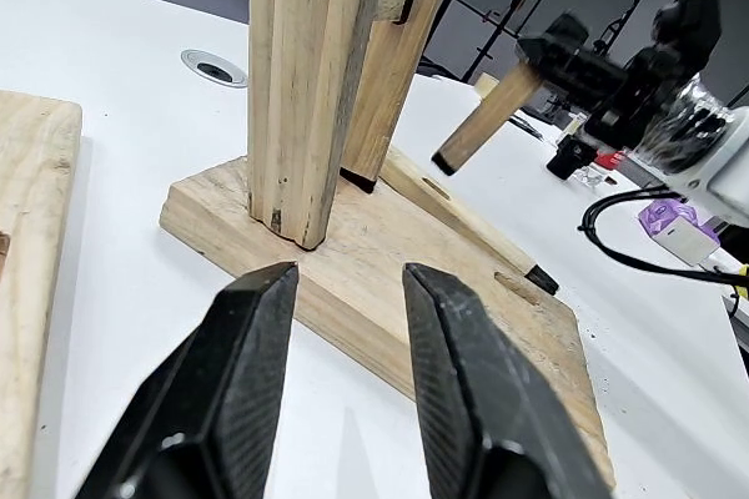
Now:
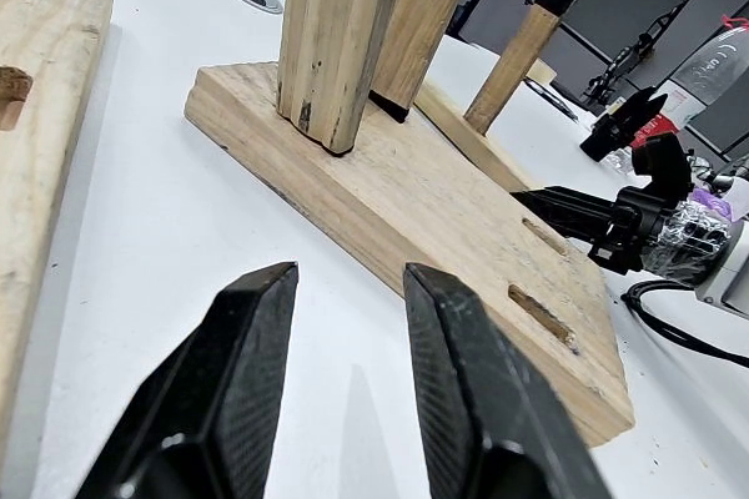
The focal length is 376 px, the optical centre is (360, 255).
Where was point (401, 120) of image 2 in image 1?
[369, 190]
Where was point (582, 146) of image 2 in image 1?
[548, 166]
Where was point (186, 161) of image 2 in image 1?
[164, 273]
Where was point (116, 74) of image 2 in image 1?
[90, 191]
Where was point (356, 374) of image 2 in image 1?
[345, 478]
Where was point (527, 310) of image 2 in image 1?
hidden
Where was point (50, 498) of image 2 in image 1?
out of view
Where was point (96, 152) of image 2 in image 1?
[75, 284]
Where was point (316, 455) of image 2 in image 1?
out of view
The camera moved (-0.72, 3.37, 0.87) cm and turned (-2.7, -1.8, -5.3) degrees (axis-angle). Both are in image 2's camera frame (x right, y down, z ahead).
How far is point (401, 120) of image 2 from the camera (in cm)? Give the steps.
In image 1: (369, 190)
Lens distortion: small
With the camera's turn undone = (369, 190) rotated by (2.7, 1.8, 5.3) degrees = (388, 173)
Shift in y = 173 − 120 = 53 px
Pixels from centre = 173 − 255 = -82 px
Depth = (focal length × move down − pixels from centre × move ahead) ÷ shift = (376 × 3.37 − (-82) × 0.87) ÷ 53 = (1267.12 − (-71.34)) ÷ 53 = 1338.46 ÷ 53 = 25.3 cm
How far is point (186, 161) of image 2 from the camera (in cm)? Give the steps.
In image 1: (164, 273)
Lens distortion: small
With the camera's turn undone = (164, 273) rotated by (2.7, 1.8, 5.3) degrees = (179, 238)
Shift in y = 238 − 161 = 77 px
Pixels from centre = 238 − 255 = -17 px
Depth = (focal length × move down − pixels from centre × move ahead) ÷ shift = (376 × 3.37 − (-17) × 0.87) ÷ 77 = (1267.12 − (-14.79)) ÷ 77 = 1281.91 ÷ 77 = 16.6 cm
